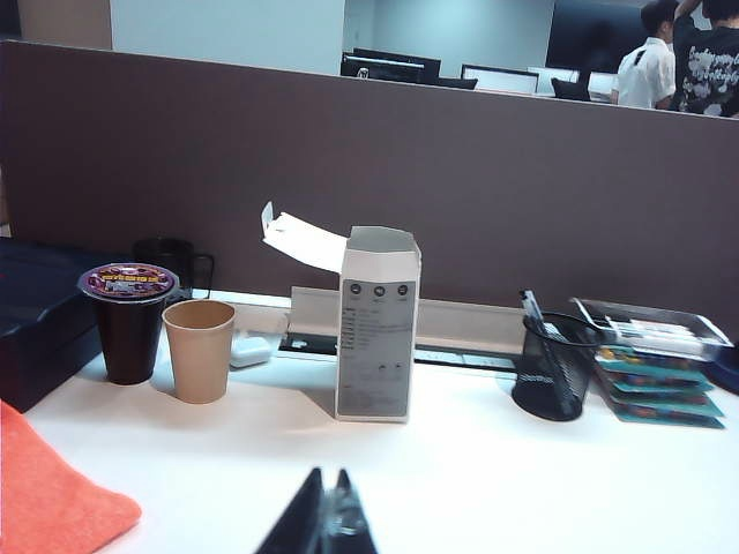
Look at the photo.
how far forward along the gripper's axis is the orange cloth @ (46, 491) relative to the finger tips 21.4 centimeters.
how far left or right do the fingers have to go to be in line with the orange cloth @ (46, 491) 25.5 centimeters to the left.
